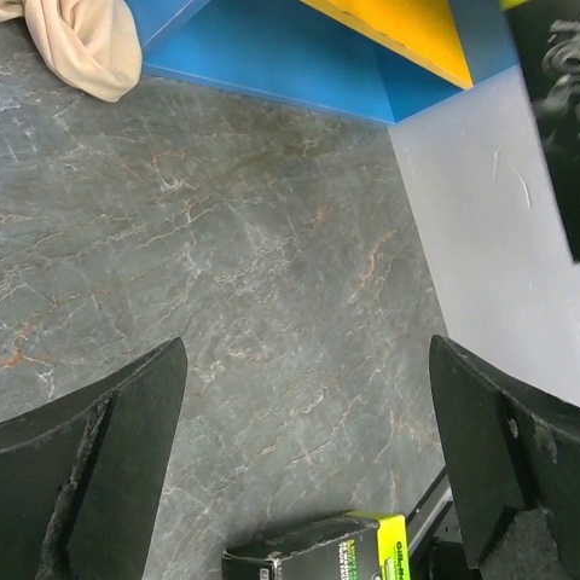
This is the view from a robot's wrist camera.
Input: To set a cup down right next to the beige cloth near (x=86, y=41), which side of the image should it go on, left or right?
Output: left
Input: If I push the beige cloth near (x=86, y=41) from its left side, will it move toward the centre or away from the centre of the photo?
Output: toward the centre
